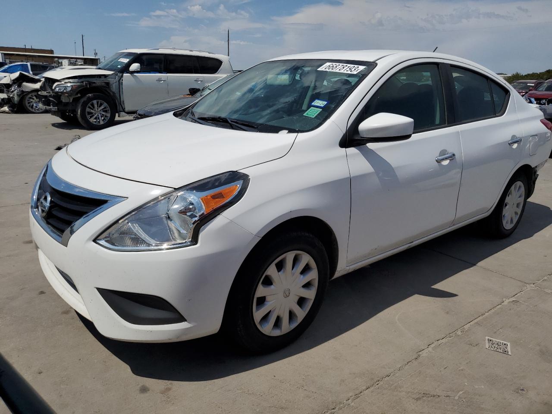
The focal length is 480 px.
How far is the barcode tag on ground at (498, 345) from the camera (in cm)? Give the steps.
Opposite edges: (485, 342), (510, 349)
Real span ≈ 15.8 cm
Span in pixels = sqrt((510 - 485)^2 + (349 - 342)^2) = 26 px
Distance = focal length * real span / span in pixels = 480 * 15.8 / 26 = 291.7 cm
